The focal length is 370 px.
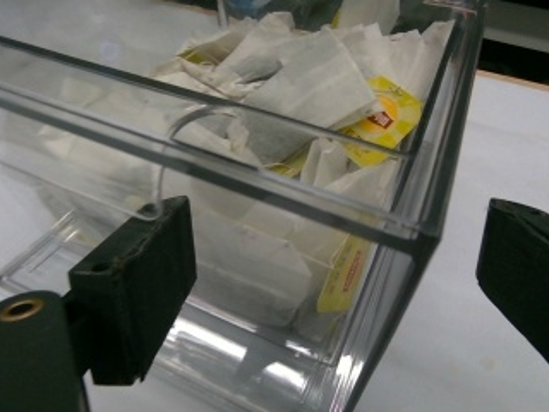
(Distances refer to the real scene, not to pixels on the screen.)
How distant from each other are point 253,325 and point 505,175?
177 millimetres

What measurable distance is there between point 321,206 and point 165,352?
4.94 inches

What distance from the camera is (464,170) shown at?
8.70 inches

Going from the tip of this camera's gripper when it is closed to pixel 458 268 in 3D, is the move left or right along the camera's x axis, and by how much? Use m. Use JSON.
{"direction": "right", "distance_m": 0.070}

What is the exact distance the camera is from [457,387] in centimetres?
13.4

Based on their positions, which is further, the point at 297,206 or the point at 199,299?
the point at 199,299

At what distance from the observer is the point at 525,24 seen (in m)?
1.35

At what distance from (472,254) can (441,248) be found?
0.01 meters

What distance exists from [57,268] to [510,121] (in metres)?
0.30

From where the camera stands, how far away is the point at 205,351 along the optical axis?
147 mm

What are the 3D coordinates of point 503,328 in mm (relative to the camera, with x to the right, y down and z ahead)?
(97, 52, 150)

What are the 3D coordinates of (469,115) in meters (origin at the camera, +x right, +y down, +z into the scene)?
(0.145, -0.067, 0.266)

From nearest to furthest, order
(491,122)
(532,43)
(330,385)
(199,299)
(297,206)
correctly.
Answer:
(297,206) → (330,385) → (199,299) → (491,122) → (532,43)

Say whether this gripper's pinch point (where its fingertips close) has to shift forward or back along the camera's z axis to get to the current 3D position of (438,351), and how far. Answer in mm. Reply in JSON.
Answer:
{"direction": "forward", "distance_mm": 33}

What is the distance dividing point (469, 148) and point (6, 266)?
264 mm

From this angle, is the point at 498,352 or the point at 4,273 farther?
the point at 4,273

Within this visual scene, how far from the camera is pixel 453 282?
166mm

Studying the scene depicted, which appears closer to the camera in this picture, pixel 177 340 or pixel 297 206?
pixel 297 206

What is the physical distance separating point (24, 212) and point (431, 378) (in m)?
0.21

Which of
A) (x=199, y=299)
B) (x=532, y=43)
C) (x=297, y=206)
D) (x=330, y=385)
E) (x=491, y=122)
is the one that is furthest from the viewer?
(x=532, y=43)

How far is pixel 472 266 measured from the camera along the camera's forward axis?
17.1cm

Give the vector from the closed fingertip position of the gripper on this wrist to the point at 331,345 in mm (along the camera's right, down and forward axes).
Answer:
(5, 49, 34)

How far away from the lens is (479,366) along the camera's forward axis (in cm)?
13.9

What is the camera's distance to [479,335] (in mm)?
148

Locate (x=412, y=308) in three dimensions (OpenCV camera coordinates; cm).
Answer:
(6.0, 4.4, 15.7)

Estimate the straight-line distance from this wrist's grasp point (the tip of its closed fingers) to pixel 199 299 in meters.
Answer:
0.08

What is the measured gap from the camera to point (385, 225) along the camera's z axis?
4.4cm
